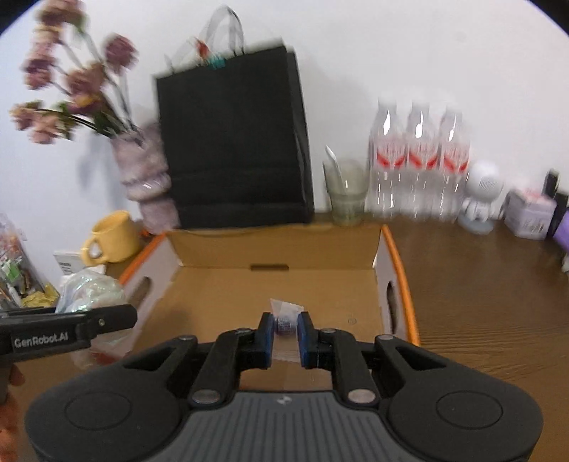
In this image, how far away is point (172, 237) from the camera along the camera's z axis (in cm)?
39.0

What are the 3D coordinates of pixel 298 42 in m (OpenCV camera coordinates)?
(0.024, -0.385, 0.360)

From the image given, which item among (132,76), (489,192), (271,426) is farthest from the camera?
(132,76)

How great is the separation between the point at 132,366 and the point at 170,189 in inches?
19.99

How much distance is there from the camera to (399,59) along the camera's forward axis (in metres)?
0.339

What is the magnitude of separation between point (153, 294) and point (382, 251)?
12.77 inches

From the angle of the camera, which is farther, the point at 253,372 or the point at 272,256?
the point at 272,256

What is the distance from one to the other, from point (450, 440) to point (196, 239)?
1.288 ft

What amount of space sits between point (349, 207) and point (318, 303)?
8.77 inches

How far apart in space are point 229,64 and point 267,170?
0.189 meters

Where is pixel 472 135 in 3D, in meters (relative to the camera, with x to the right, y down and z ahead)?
(0.368, -0.237, 0.381)

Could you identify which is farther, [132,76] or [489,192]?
[132,76]

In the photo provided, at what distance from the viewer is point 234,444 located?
0.041m

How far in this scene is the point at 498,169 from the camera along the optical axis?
0.363 metres

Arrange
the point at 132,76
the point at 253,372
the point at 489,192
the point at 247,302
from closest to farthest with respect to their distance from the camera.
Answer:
the point at 253,372 < the point at 247,302 < the point at 489,192 < the point at 132,76

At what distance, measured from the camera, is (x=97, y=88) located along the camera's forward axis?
29.0cm

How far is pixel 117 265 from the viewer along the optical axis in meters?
0.464

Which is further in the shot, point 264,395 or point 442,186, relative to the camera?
point 442,186

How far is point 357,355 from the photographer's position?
7.7cm

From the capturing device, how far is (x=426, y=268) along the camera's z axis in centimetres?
35.6

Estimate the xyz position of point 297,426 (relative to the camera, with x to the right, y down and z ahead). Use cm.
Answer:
(0.3, 3.5, 4.6)

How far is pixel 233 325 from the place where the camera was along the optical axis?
0.315 meters

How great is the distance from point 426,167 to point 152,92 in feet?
1.917
